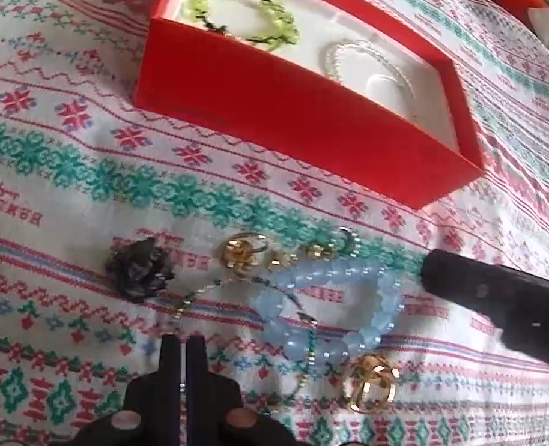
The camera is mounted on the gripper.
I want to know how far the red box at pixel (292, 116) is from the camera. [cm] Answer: Estimated at 16.0 cm.
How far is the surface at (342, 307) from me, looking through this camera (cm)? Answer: It's about 17.2 cm away.
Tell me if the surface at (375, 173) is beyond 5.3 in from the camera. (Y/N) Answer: Y
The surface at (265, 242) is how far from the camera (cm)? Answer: Its depth is about 16.1 cm.
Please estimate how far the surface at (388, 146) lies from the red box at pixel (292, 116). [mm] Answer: Somewhere around 48 mm.
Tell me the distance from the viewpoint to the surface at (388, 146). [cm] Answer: I'd estimate 17.0 cm.
